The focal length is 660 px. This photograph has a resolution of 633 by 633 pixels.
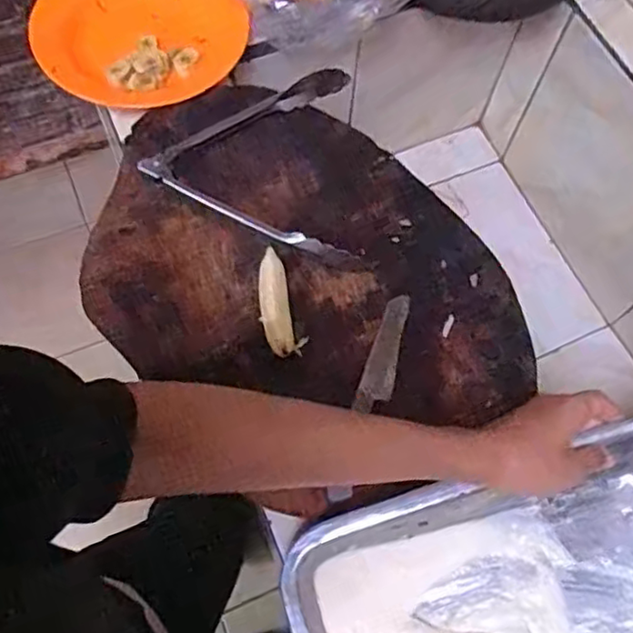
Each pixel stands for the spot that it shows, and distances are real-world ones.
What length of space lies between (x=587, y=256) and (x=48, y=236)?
1.098m

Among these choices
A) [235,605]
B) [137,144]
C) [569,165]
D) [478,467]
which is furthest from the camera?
[235,605]

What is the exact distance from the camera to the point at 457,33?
821 mm

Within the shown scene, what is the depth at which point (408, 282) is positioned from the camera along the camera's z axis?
1.861ft

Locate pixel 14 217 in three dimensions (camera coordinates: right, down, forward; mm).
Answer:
(-657, -214, 1430)

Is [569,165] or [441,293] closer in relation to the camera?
[441,293]

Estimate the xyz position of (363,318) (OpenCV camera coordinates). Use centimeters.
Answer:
(3.9, 0.2, 55.1)

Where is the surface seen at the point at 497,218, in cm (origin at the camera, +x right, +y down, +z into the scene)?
(26.4, -14.3, 96.2)

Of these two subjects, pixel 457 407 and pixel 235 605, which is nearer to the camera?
pixel 457 407

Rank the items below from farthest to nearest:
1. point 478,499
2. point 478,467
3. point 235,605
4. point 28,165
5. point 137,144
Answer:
point 28,165 > point 235,605 > point 137,144 > point 478,499 > point 478,467

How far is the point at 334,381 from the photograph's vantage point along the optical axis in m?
0.525

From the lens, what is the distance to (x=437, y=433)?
402 millimetres

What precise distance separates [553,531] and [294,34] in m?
0.525

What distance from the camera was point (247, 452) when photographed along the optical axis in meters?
0.365

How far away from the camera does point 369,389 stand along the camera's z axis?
521 millimetres

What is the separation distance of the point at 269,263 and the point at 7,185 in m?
1.161

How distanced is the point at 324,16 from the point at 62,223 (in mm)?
954

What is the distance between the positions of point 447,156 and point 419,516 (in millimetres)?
665

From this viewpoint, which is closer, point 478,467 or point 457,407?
point 478,467

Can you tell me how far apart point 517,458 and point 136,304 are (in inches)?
12.45

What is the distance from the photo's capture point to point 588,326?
89.4 centimetres

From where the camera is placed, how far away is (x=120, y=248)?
0.558m

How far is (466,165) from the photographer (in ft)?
3.236
